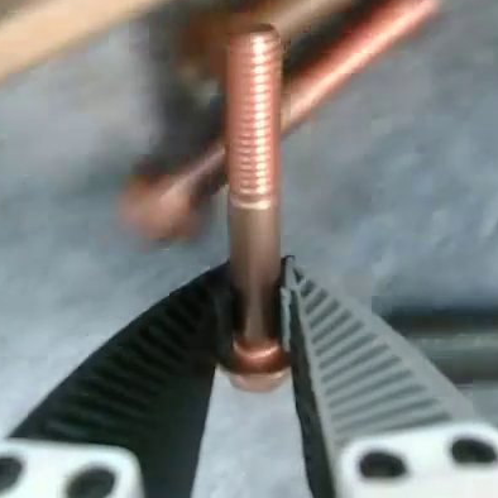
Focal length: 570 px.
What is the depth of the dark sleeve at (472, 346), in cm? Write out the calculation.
Actual size: about 1.9 cm
Opposite edges: (470, 305), (474, 382)
Size in pixels = sqrt((474 - 470)^2 + (382 - 305)^2) = 77 px
Depth = focal length * actual size / size in pixels = 570 * 1.9 / 77 = 14.1 cm
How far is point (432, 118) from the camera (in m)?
0.126
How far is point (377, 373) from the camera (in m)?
0.092
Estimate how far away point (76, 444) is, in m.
0.079
